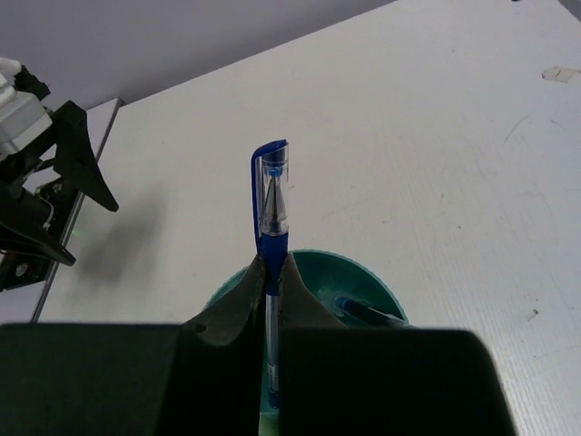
The 3D distance between the surface at 447,194 and the surface at 551,145 comes to 104mm.
The depth of the surface at 551,145 is 327mm.
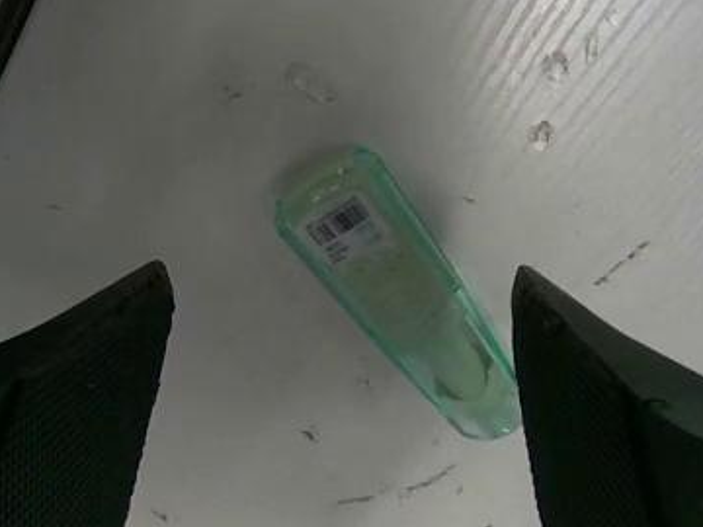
The 3D distance between the surface at 662,326 and the surface at 209,57 comes to 128mm.
The depth of the surface at 662,326 is 192mm.
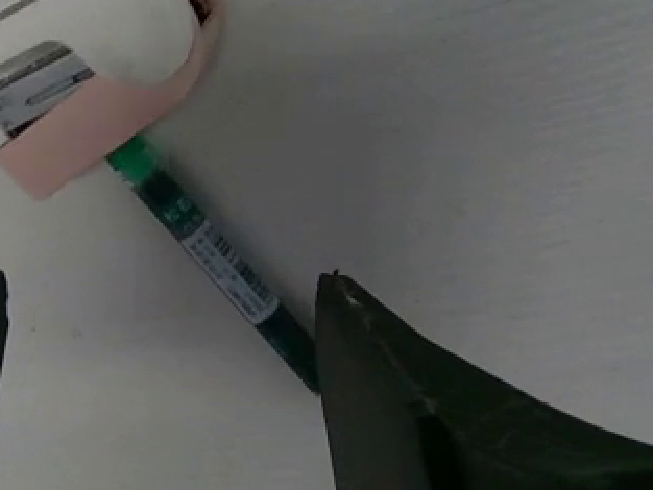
The 3D distance between the surface at 612,307 and the surface at 593,455 comes to 141mm.
The depth of the surface at 612,307 is 208mm.
